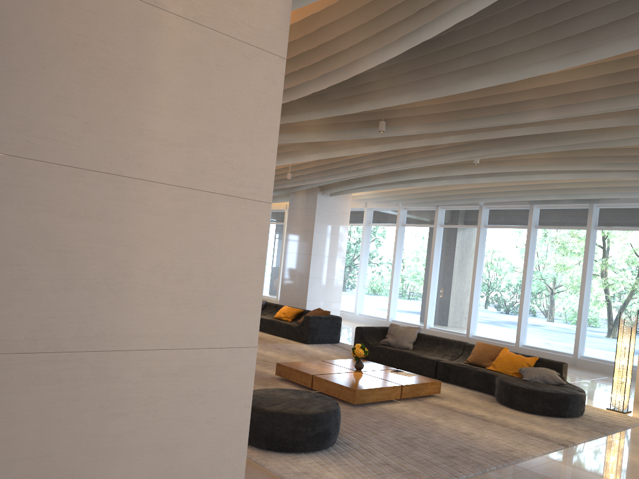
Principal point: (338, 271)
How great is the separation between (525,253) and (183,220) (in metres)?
11.8

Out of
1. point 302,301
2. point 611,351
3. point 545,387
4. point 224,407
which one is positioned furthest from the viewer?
point 302,301

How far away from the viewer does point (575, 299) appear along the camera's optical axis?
1214 centimetres

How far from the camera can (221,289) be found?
2.26 m

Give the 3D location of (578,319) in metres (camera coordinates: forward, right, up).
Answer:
(11.84, 5.12, -1.02)

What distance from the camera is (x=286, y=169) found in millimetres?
13268

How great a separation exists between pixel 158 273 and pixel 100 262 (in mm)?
215

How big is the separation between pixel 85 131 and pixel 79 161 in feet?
0.35

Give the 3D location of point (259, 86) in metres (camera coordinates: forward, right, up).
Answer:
(2.31, -0.33, 0.77)

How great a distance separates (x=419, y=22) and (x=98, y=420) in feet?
12.4

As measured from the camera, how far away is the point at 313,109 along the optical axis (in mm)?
7112

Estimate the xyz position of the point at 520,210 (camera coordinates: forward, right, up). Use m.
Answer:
(13.27, 4.37, 1.46)

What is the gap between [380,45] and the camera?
15.9ft

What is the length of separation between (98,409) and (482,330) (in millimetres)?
12709

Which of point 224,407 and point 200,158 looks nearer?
point 200,158

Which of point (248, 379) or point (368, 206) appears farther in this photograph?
point (368, 206)

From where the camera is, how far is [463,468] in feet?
15.6

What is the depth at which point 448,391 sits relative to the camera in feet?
25.8

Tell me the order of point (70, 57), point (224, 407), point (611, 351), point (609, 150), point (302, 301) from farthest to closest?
1. point (302, 301)
2. point (611, 351)
3. point (609, 150)
4. point (224, 407)
5. point (70, 57)

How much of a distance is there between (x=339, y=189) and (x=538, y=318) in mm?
5647

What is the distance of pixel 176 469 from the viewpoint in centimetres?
219

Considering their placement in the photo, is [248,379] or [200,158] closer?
[200,158]

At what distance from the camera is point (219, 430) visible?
2302mm
